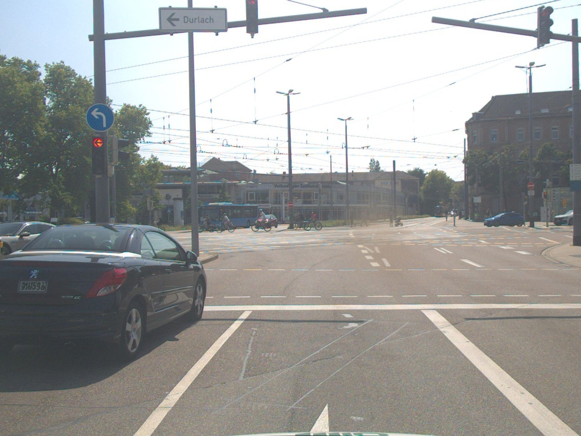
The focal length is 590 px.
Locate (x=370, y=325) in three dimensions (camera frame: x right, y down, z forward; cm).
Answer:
(112, 142, 815)

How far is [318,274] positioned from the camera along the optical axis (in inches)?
623

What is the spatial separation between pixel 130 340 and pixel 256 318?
302 cm

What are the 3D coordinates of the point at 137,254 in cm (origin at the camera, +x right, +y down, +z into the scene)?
(-170, 38, 658)

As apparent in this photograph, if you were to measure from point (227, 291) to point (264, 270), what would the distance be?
4.89 metres

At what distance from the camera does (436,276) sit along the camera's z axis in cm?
1517

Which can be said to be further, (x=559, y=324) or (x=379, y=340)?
(x=559, y=324)

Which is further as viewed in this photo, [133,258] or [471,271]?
[471,271]

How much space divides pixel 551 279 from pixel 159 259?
10951mm

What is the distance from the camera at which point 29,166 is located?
6698cm

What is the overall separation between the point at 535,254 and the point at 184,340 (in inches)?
775

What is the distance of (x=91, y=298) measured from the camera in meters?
5.84

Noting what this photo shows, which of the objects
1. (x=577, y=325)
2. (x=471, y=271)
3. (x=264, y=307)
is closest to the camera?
(x=577, y=325)

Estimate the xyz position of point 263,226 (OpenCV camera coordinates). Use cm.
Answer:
(-248, 77, 5484)

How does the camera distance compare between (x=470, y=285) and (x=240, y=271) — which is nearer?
(x=470, y=285)

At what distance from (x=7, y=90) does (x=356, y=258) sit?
178 feet

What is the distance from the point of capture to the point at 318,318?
8.80 meters

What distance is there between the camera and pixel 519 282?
13748 mm

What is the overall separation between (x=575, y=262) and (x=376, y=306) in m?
12.5

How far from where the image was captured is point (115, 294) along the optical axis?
593 cm

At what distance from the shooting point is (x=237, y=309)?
9.79 m

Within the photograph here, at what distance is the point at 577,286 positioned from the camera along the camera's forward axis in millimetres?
13016

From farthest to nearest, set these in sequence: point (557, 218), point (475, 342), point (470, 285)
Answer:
1. point (557, 218)
2. point (470, 285)
3. point (475, 342)
